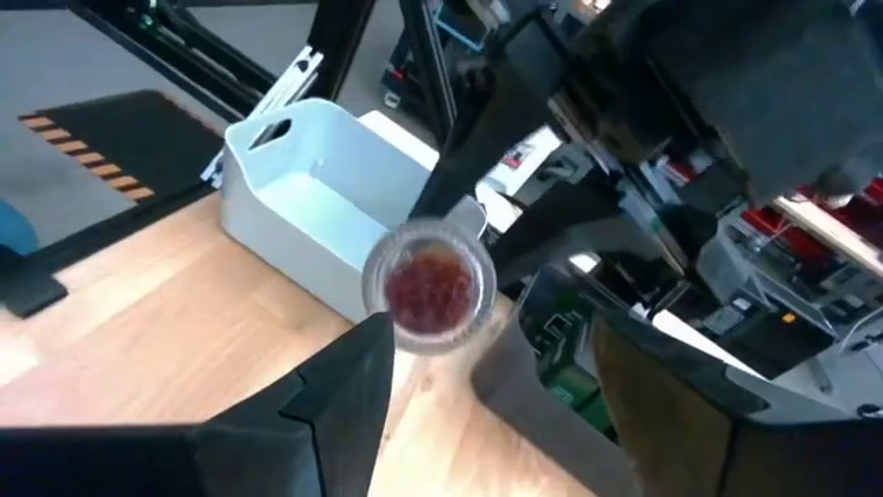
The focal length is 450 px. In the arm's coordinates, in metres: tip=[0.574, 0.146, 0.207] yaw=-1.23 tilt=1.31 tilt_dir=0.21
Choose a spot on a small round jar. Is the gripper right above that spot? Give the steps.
Small round jar: at (428, 275)
Where the gripper would land: below the image
Gap right in the image ≈ -0.011 m
Gap up in the image ≈ 0.026 m
Image right, in the arm's axes = (cos(yaw), sin(yaw)) = (cos(-1.23), sin(-1.23)) = (0.334, -0.942)
Image up, in the arm's axes = (-sin(yaw), cos(yaw)) = (0.942, 0.334)
Move = gap right * image right + gap up * image up = -0.011 * (0.334, -0.942) + 0.026 * (0.942, 0.334) = (0.021, 0.019) m
Goal = tip + move = (0.574, 0.146) + (0.021, 0.019) = (0.595, 0.165) m
Distance to move = sqrt(0.021^2 + 0.019^2) = 0.028 m
Lined up (within 0.02 m)? 0.028 >= 0.02, so no
